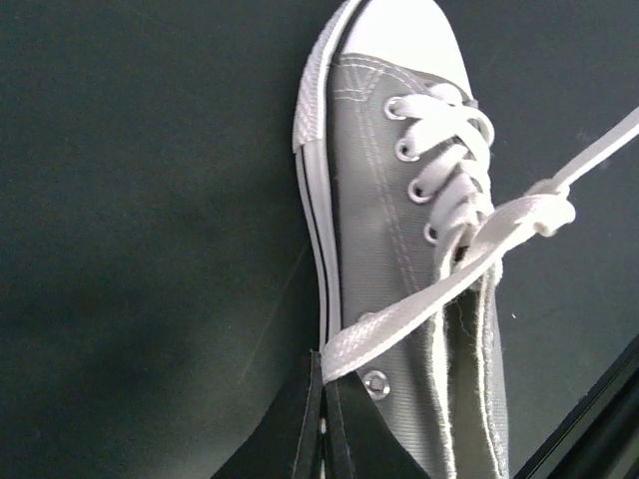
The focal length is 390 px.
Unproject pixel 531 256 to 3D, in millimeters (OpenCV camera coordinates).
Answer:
(124, 8, 229)

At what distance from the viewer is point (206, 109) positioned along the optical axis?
15.6 cm

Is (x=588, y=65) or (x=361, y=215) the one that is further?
(x=588, y=65)

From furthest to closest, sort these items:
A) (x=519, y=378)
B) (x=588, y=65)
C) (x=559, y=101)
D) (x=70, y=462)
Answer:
1. (x=588, y=65)
2. (x=559, y=101)
3. (x=519, y=378)
4. (x=70, y=462)

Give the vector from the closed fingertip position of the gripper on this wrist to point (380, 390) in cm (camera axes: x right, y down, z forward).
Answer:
(1.7, 1.1, 2.1)

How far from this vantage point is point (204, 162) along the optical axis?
0.497 ft

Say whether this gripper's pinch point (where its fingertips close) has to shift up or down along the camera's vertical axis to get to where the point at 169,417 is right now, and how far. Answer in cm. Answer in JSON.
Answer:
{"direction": "down", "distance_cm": 2.5}

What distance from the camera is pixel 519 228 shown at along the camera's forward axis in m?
0.10

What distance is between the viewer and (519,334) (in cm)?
21.2

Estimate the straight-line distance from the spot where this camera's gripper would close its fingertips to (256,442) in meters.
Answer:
0.04

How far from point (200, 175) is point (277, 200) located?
3.2cm

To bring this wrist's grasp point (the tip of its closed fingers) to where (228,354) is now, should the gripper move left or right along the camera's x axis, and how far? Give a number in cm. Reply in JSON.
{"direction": "left", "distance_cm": 3.4}

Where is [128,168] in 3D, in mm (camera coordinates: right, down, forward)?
(-68, -27, 138)

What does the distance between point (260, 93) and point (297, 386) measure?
0.437 feet

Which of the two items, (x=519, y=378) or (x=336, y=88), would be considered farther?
(x=519, y=378)

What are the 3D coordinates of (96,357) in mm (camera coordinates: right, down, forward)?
(-71, 37, 124)

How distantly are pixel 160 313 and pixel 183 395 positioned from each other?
29 mm

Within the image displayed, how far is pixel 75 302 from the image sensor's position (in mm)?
124

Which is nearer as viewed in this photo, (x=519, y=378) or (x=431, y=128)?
(x=431, y=128)

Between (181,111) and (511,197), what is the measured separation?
0.19 m

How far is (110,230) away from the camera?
13.2cm

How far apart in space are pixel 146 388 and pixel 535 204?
0.13 metres

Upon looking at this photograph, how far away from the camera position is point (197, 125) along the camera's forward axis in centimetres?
15.3

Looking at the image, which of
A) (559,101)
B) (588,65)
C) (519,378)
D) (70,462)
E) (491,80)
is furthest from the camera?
(588,65)

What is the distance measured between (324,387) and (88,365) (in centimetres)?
8.7

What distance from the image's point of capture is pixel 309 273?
162mm

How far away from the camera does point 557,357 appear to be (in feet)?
0.73
